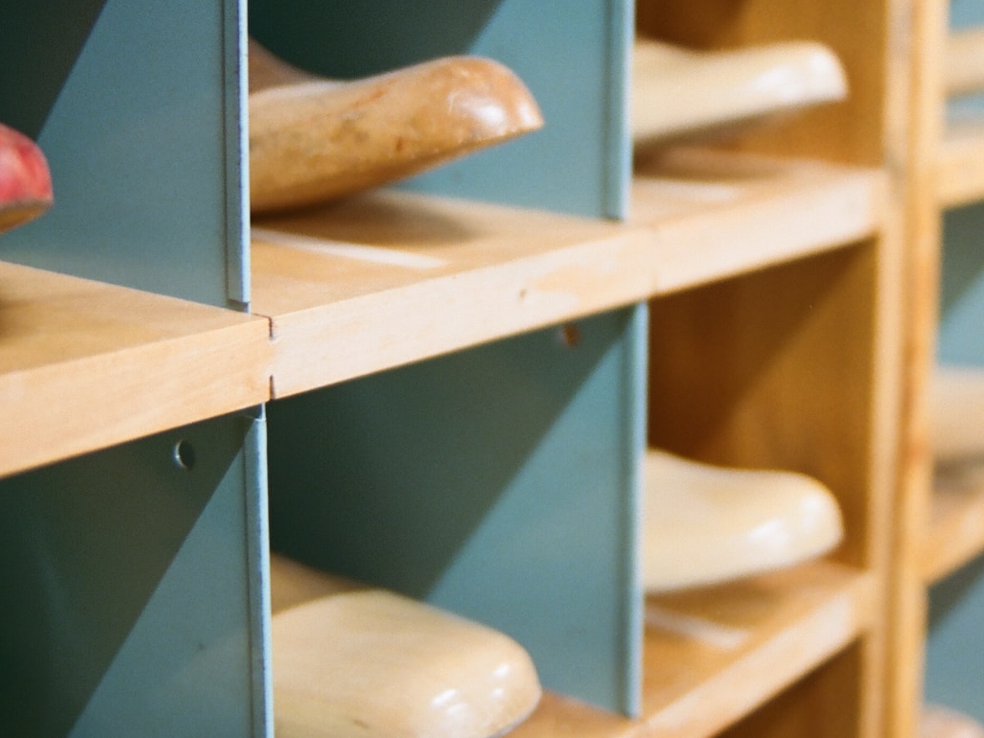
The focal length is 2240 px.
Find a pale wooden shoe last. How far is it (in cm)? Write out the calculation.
Position in the image: (373, 123)
Edge pixels: (247, 142), (531, 97)
Apparent size = √((531 − 247)² + (142 − 97)²) = 288 px
True size ≈ 11.6 cm
Depth = focal length × true size / apparent size = 2240 × 11.6 / 288 = 90.2 cm
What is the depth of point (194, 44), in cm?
80.7
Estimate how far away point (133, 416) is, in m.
0.77
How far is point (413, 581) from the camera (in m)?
1.02
